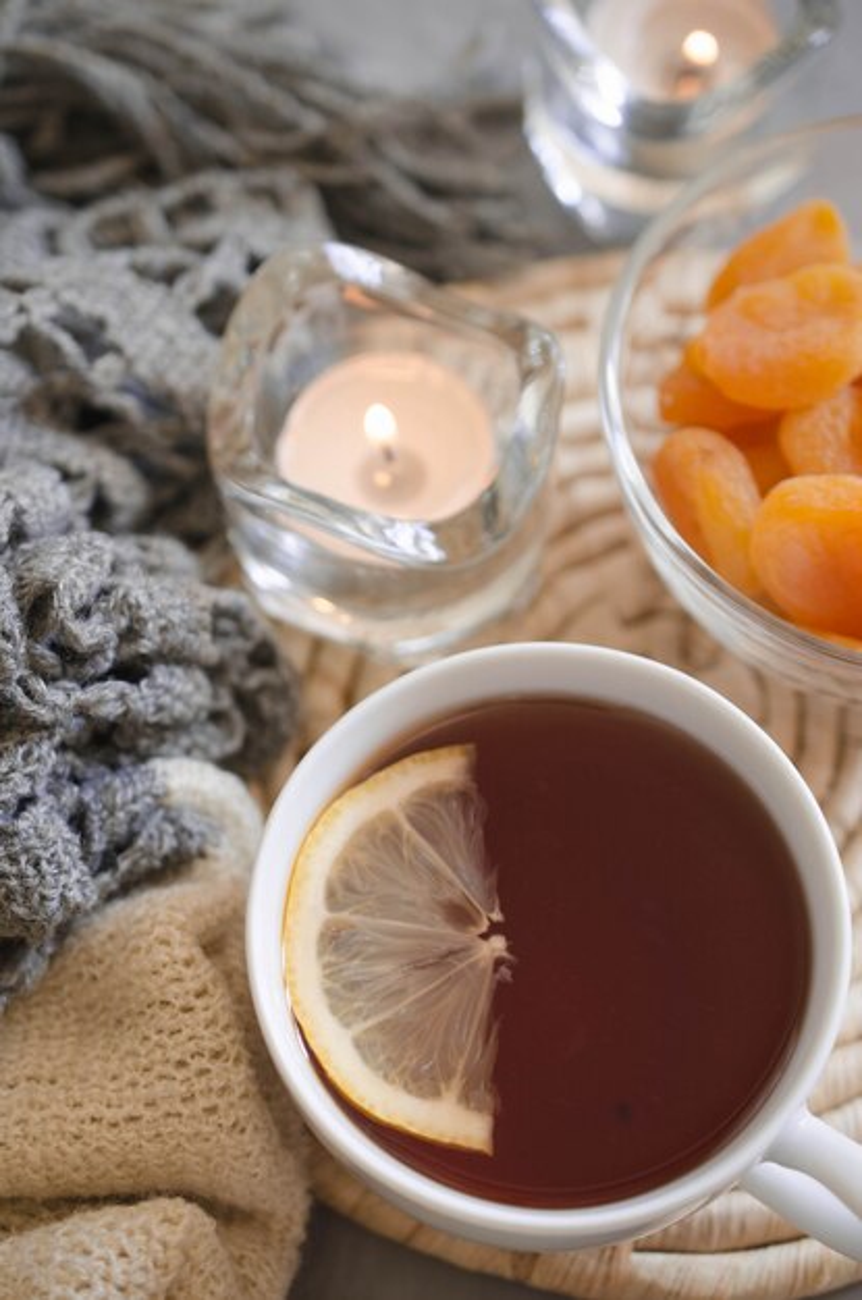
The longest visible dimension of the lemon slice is 2 in.
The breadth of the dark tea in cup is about 3 in.
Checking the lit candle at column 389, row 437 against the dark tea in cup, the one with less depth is the dark tea in cup.
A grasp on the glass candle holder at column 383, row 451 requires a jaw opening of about 3 in.
